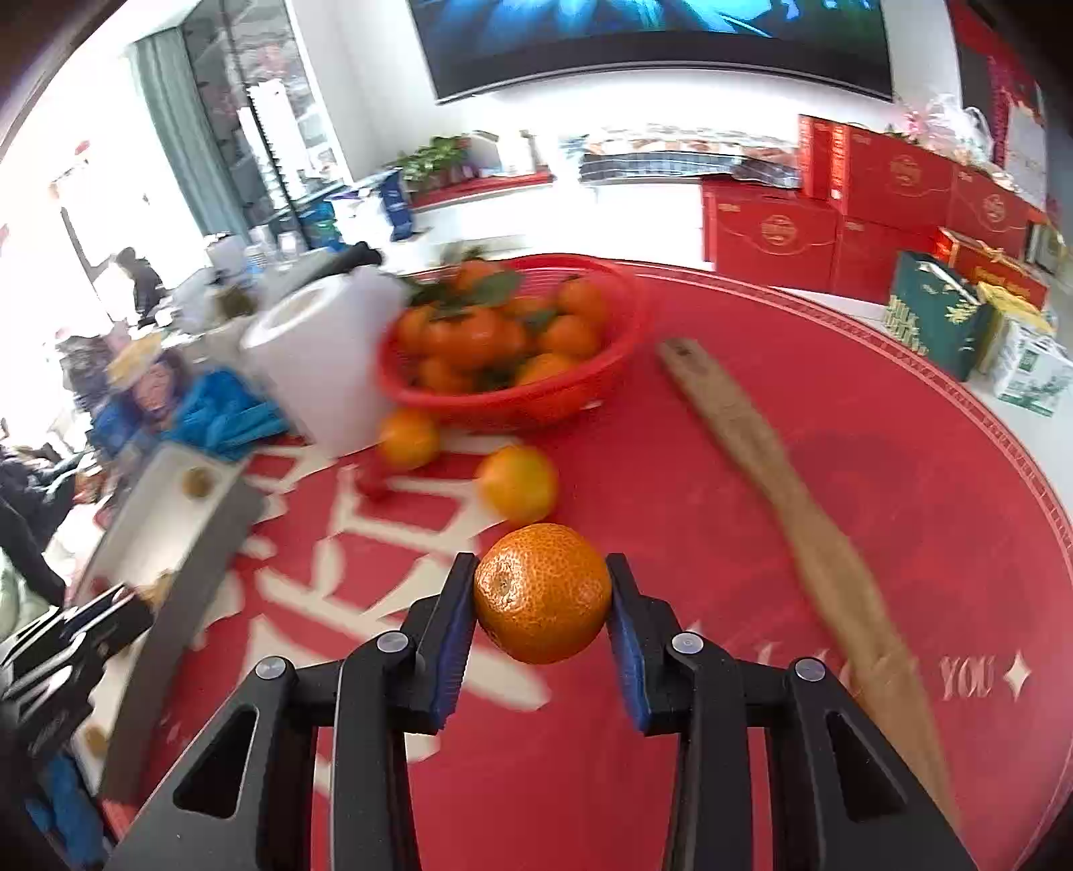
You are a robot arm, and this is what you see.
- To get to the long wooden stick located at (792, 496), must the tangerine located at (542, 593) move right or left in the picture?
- right
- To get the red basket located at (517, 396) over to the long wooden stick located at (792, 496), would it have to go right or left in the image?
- right
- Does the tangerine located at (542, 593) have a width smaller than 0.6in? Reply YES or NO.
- NO
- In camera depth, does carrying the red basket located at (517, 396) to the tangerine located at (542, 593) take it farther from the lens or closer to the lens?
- closer
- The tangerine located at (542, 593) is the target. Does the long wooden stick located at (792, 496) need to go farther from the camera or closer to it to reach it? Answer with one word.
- closer
